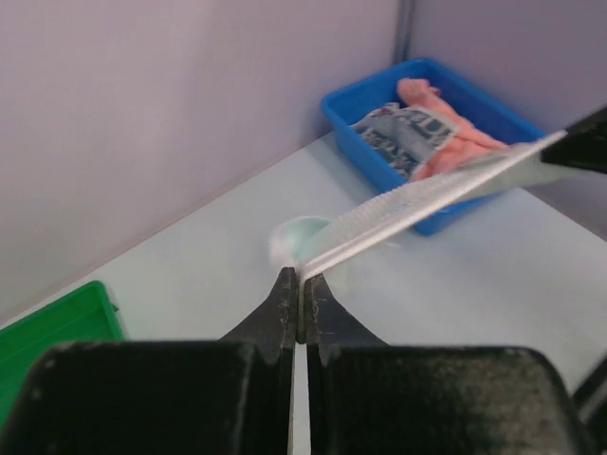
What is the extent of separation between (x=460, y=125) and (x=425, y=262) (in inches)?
11.12

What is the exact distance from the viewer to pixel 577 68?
2.061 feet

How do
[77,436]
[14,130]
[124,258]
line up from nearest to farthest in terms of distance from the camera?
[77,436] < [14,130] < [124,258]

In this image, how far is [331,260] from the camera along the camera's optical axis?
5.27 inches

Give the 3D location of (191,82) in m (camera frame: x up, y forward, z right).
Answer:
(0.252, 0.630, -0.198)

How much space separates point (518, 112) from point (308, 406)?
86.3 centimetres

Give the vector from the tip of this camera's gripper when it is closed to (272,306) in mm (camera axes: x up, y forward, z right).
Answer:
(-3, -48, -7)

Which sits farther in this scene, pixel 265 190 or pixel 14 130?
pixel 265 190

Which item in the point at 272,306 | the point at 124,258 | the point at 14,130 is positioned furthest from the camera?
the point at 124,258

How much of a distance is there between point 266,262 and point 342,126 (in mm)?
316

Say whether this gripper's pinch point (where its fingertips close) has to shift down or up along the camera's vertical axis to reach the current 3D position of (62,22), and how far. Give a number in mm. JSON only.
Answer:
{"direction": "up", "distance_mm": 286}

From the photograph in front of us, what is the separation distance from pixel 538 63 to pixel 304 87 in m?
0.45

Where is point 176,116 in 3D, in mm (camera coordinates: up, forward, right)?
(203, 653, -230)

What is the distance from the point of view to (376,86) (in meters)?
0.85

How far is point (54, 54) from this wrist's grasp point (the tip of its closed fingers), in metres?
0.54

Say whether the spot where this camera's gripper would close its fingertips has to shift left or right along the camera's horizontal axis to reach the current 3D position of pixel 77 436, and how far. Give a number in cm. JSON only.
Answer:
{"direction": "left", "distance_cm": 1.7}

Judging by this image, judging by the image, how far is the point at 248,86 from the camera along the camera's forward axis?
706 millimetres

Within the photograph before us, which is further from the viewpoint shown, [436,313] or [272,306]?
[436,313]

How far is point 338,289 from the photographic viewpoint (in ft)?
2.25

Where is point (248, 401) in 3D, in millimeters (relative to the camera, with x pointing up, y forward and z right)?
(-17, 37, -6)

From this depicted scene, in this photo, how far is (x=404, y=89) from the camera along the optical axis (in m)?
0.85

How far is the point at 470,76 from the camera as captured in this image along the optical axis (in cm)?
80.0

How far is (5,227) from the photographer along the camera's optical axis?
596 mm

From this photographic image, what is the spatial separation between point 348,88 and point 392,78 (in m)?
0.12

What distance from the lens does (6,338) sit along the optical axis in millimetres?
641

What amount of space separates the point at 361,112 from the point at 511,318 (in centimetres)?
54.0
